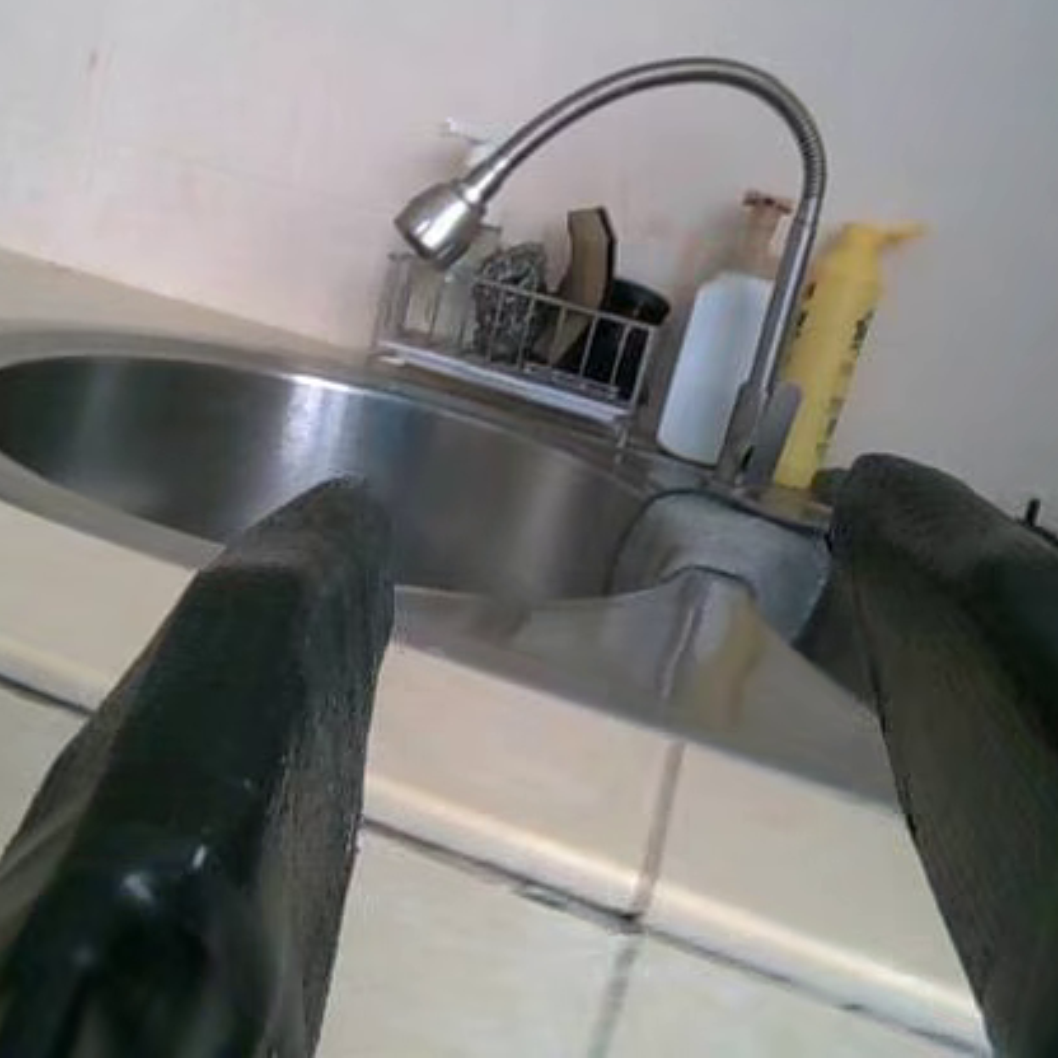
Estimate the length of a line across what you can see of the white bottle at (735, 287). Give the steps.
True size ~ 18.7 cm
Edges: (686, 456), (763, 195)
Apparent size = sqrt((763 - 686)**2 + (456 - 195)**2) = 272 px
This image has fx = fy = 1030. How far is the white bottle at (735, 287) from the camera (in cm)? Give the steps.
Distance = focal length * true size / apparent size = 1030 * 18.7 / 272 = 70.8 cm
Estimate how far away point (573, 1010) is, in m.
0.212
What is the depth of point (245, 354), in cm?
71.3
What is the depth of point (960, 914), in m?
0.076
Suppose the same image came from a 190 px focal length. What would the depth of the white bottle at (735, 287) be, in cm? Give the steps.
Distance = focal length * true size / apparent size = 190 * 18.7 / 272 = 13.1 cm
